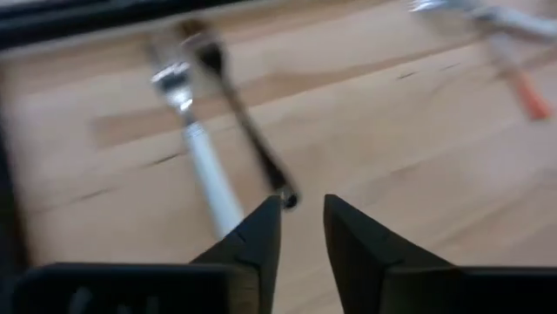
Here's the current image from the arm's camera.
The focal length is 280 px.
Question: How far left/right must the TCP travel to sit in line with the black-handled fork @ [248, 131] (mm)? A rough figure will do.
Answer: Left: 35 mm

Question: The white-handled fork @ [204, 161] is on the left or the right of the end effector?
Answer: Left

Question: Would a 50 mm advance of the TCP along its approach vector fall short of the white-handled fork @ [204, 161]?
Answer: Yes

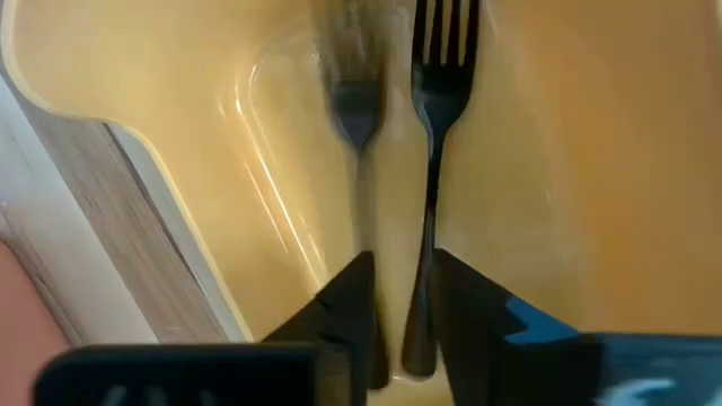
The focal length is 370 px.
Question: How far left/right must the TCP travel to sit in line with the dark all-black fork @ [434, 135] (mm)? A rough figure will do.
Answer: Right: 16 mm

Question: Would a 20 mm advance of the TCP along its approach vector fall short of the dark all-black fork @ [434, 135]?
Answer: Yes

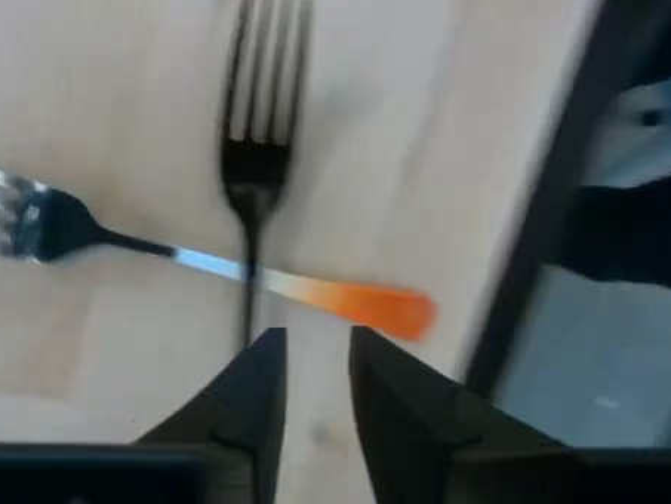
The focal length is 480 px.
Question: How far left/right must the TCP travel to sit in line with the orange-handled fork @ [175, 254] (mm)? A rough figure will do.
Answer: Left: 42 mm

Question: Would a 90 mm advance of the TCP along its approach vector fall short of the black-handled fork @ [251, 160]?
Answer: No

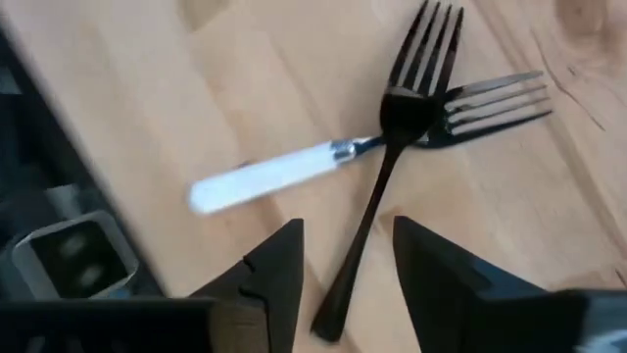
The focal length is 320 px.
Question: How far left/right must the TCP travel to sit in line with the black fork @ [376, 193] (mm)? A rough figure will do.
Answer: Right: 16 mm

Question: Would a 100 mm advance of the TCP along its approach vector fall short of the black fork @ [376, 193]?
Answer: No

